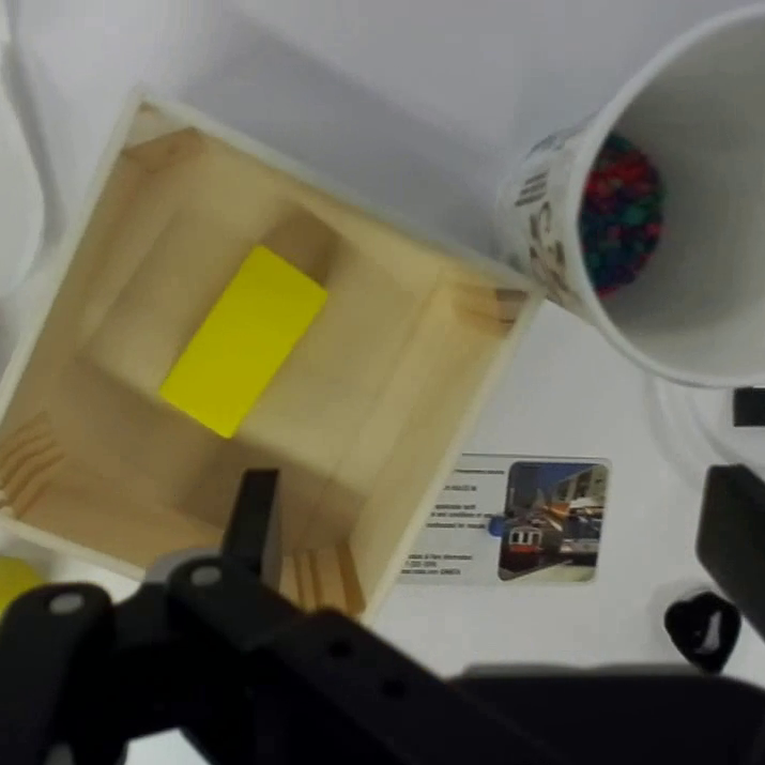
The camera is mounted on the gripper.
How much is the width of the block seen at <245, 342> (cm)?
Close to 2.9 centimeters.
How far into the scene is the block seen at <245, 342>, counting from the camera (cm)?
Roughly 25.7 centimeters.
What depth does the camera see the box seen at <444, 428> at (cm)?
I'd say 25.2 centimeters.
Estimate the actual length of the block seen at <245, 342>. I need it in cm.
Looks like 6.1 centimeters.
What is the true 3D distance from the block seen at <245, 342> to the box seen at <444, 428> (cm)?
About 7.1 centimeters apart.
